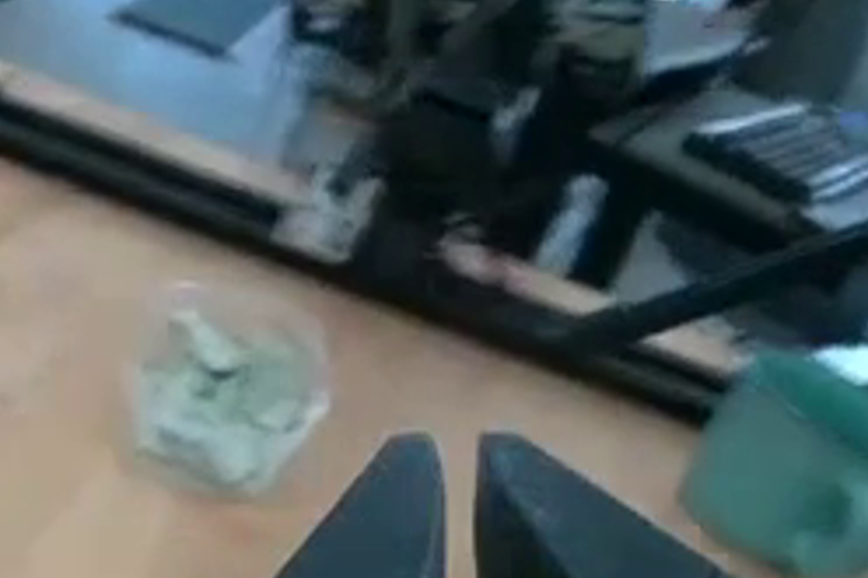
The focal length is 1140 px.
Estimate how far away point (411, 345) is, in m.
0.76
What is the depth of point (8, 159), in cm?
79.2
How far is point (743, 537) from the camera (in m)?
0.67
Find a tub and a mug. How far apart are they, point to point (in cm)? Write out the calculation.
Tub: pixel (236, 397), depth ≈ 59.1 cm
Mug: pixel (792, 464), depth ≈ 64.0 cm
Difference in the image plane ≈ 31.3 cm
Depth difference = 64.0 - 59.1 = 4.9 cm
Straight-line distance = sqrt(difference in the image plane^2 + depth difference^2) = sqrt(31.3^2 + 4.9^2) = 31.7 cm
